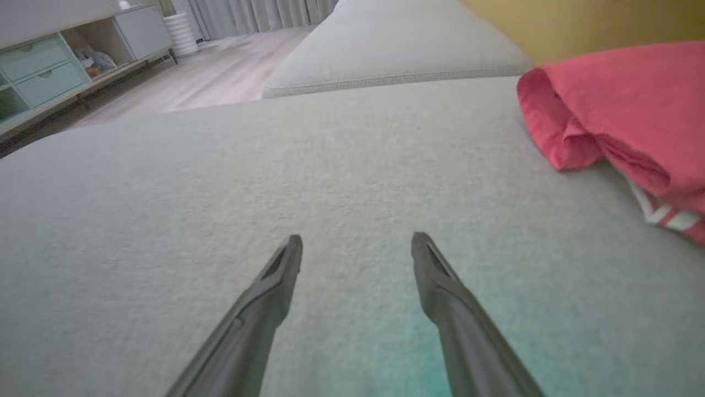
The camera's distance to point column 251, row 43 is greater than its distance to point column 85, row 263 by 2530mm.
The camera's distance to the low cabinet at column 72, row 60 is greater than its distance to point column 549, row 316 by 1520mm.
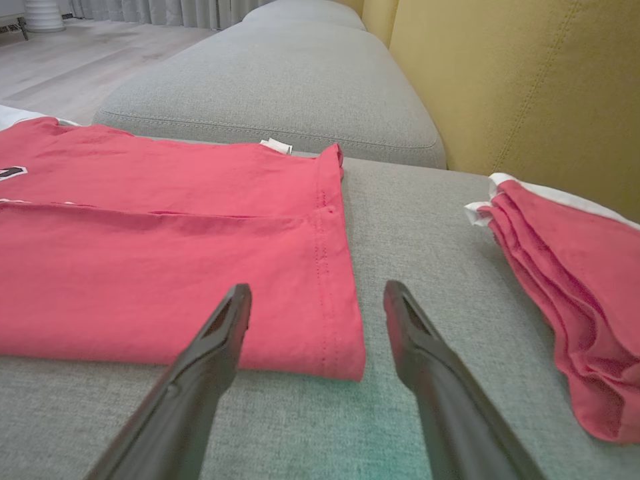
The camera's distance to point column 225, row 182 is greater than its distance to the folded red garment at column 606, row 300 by 96mm.
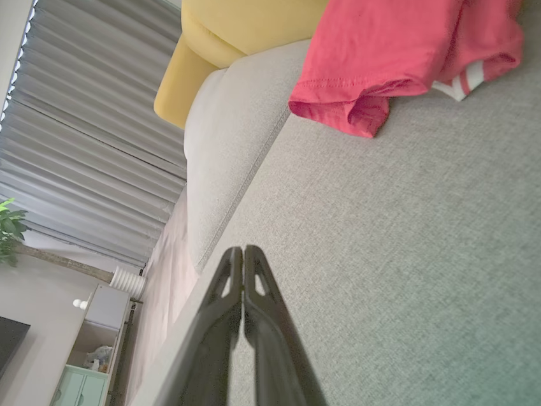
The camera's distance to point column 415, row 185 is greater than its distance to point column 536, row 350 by 70mm.
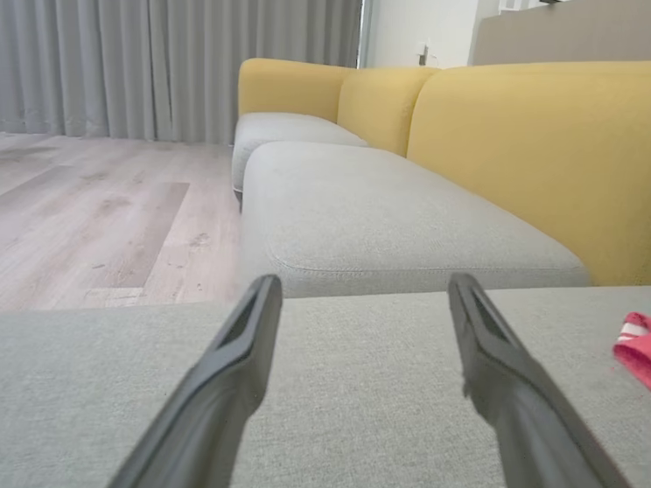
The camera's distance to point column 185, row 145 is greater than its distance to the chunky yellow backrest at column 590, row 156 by 2587mm.
